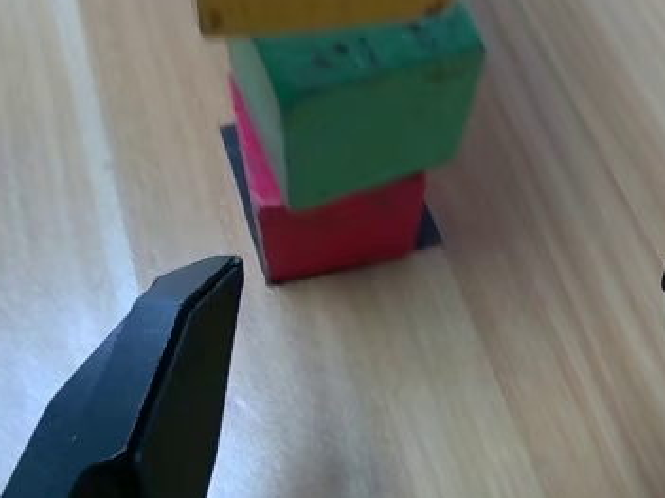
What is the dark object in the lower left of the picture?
It looks like a finger of the gripper.
I need the depth offset of the red block at (336, 226) relative to the green block at (359, 110), please. (in cm)
Approximately 3.9 cm.
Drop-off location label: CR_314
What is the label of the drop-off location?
CR_314
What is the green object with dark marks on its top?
It is a block with flat sides.
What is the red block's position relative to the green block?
The red block is directly under the green block.
